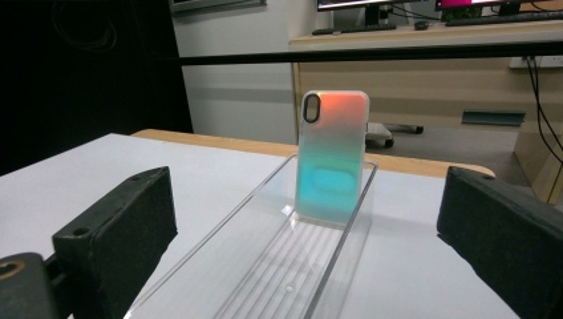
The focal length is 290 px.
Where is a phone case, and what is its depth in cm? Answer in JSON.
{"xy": [335, 109], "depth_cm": 30.6}
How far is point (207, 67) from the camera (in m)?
1.763
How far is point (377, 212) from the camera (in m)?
0.344
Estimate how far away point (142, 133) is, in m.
0.769
